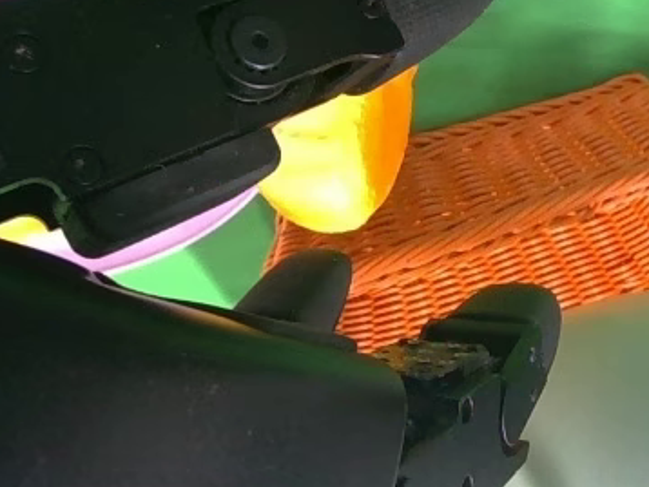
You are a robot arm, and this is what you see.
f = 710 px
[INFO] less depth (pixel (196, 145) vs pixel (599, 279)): pixel (196, 145)
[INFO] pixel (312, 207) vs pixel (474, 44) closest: pixel (312, 207)
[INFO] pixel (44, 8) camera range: 7.4cm
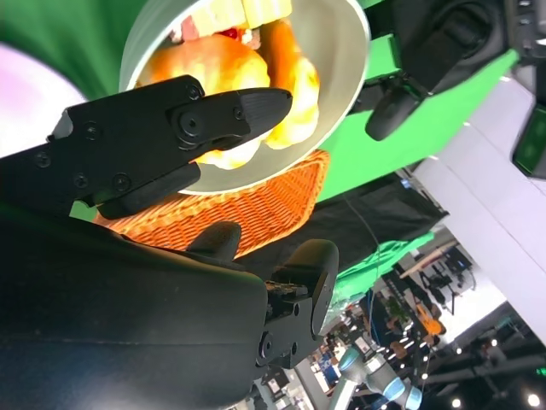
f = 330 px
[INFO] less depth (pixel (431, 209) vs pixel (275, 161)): pixel (275, 161)
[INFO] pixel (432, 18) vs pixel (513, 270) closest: pixel (432, 18)
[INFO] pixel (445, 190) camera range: 243.4cm
